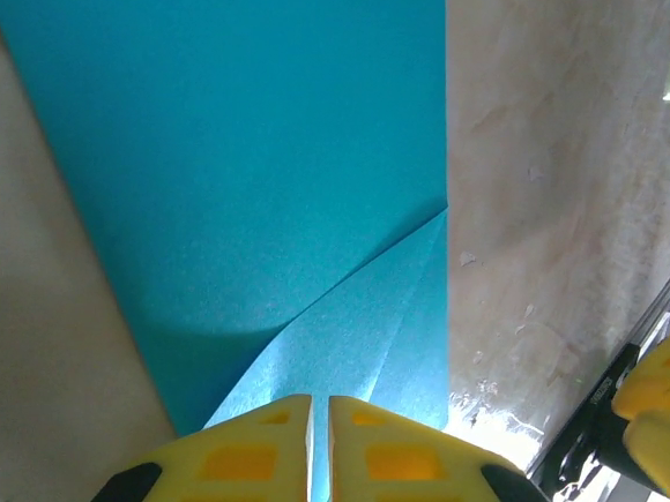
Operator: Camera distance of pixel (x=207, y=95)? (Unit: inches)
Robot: Approximately 3.0 inches.
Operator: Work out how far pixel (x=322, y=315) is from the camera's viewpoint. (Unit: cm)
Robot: Approximately 11.4 centimetres.
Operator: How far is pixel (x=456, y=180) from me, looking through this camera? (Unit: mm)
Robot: Approximately 142 millimetres.
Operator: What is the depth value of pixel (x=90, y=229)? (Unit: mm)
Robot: Approximately 69 millimetres.
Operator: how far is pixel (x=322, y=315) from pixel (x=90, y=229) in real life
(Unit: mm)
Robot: Approximately 61 millimetres.
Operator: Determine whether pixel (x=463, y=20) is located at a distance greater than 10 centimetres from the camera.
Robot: Yes.
